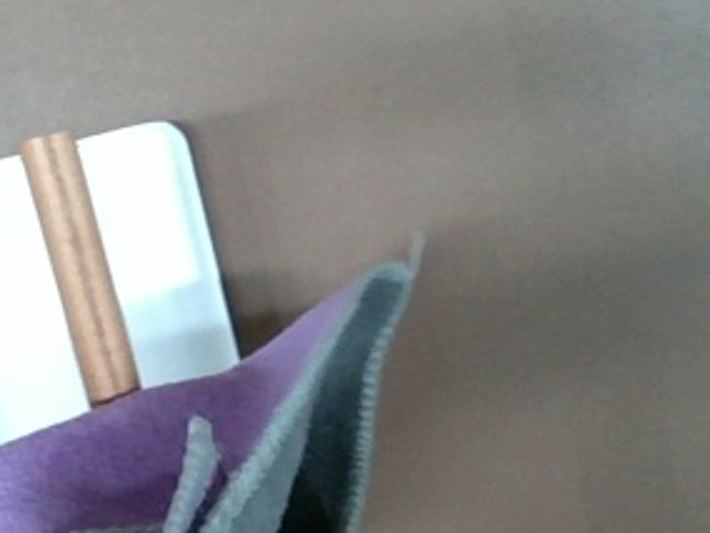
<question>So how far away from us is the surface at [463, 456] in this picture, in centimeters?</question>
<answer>The depth is 35.8 cm.</answer>
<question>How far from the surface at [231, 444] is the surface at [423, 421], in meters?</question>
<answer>Best guess: 0.149 m.</answer>
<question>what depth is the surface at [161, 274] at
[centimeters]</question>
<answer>32.6 cm, roughly.</answer>
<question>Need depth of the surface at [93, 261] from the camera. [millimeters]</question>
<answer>That's 233 mm.</answer>
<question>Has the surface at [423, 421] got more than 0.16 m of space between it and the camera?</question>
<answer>Yes.</answer>
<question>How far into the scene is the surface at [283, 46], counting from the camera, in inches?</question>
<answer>Depth: 13.1 in.</answer>
